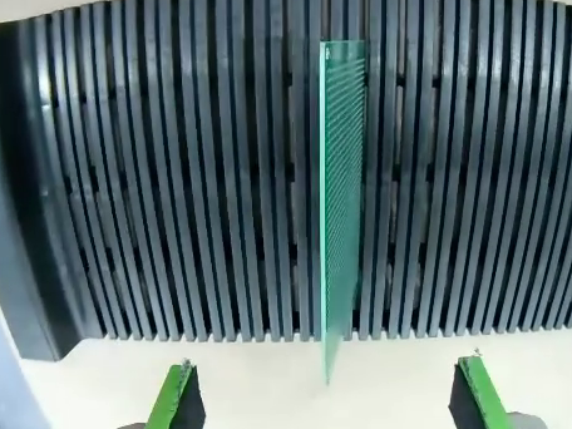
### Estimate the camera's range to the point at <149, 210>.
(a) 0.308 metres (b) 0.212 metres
(b) 0.212 metres

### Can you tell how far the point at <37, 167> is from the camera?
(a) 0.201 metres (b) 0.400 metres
(a) 0.201 metres

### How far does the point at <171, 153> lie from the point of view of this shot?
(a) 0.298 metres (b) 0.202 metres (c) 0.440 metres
(b) 0.202 metres

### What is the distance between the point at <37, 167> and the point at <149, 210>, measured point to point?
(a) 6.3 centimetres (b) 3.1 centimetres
(a) 6.3 centimetres

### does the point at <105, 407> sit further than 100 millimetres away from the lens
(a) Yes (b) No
(a) Yes

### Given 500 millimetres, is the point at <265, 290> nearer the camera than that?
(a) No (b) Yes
(b) Yes

